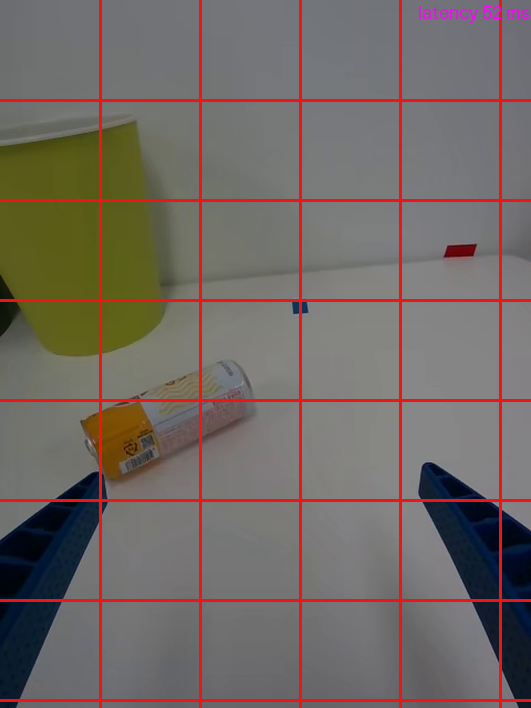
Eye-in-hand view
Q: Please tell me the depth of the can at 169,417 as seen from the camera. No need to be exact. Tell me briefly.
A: It's about 334 mm away.
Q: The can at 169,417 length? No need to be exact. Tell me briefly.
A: Around 131 mm, longest side.
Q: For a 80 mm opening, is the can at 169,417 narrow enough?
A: Yep
